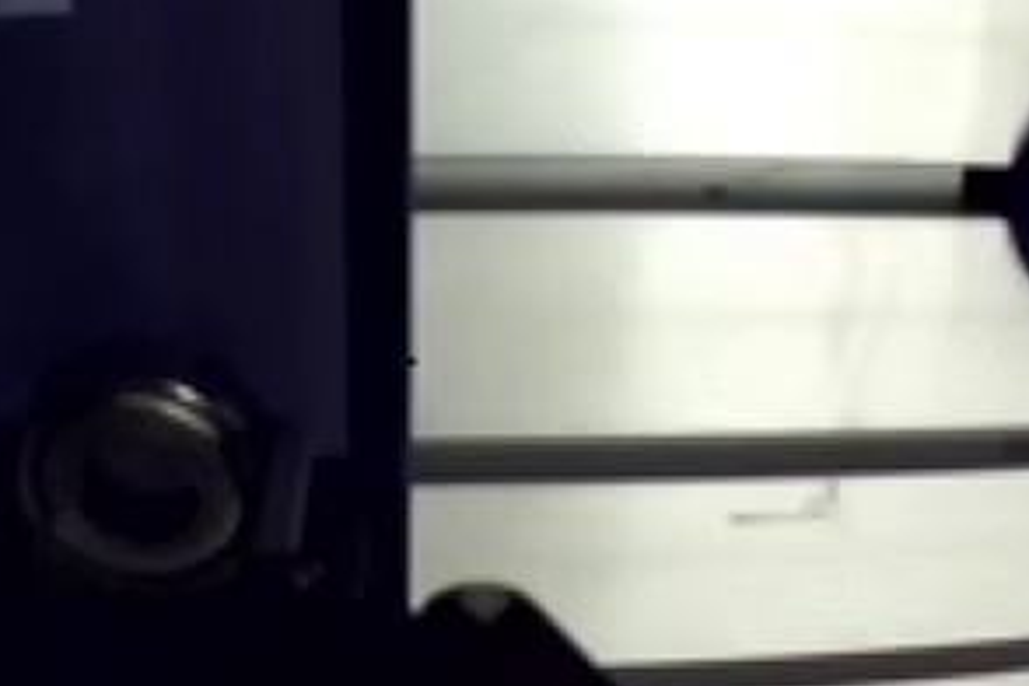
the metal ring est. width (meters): 0.029
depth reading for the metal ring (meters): 0.170
